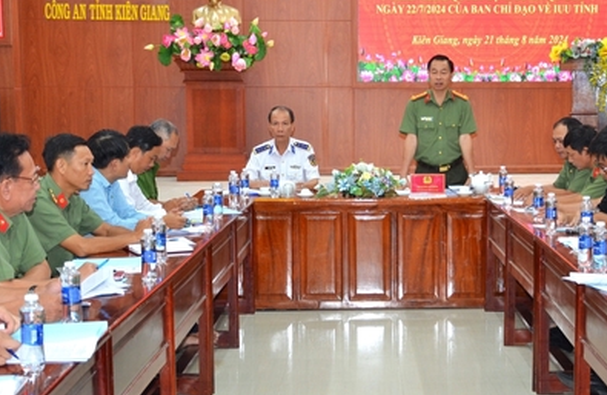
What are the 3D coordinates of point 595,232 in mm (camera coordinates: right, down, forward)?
(1030, 125, 3359)

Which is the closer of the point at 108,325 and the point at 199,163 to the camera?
the point at 108,325

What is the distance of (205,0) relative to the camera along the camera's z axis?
1072 centimetres

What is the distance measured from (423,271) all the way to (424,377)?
4.62 ft

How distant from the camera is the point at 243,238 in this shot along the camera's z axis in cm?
541

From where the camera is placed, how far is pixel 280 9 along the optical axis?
10758 mm

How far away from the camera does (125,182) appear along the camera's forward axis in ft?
17.4

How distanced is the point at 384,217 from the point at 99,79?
6093 millimetres

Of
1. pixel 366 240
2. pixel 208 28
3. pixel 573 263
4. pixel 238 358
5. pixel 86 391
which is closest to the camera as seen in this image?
pixel 86 391

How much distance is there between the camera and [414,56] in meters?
10.6

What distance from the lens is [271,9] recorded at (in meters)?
10.8

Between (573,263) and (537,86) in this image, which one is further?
(537,86)

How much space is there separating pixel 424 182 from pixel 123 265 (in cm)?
285

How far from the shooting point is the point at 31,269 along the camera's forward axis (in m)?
3.40

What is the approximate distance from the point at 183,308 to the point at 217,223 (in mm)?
1010

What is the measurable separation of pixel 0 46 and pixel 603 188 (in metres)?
5.35

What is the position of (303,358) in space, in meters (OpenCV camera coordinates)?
(0.00, 0.78, 4.70)

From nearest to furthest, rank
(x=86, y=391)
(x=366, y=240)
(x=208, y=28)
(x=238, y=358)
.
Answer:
1. (x=86, y=391)
2. (x=238, y=358)
3. (x=366, y=240)
4. (x=208, y=28)

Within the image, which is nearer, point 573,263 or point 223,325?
point 573,263

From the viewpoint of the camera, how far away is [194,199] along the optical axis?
5.70 m

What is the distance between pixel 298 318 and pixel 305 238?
18.5 inches

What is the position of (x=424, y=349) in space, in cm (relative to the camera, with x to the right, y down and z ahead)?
(61, 76, 481)

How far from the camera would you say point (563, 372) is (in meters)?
4.25
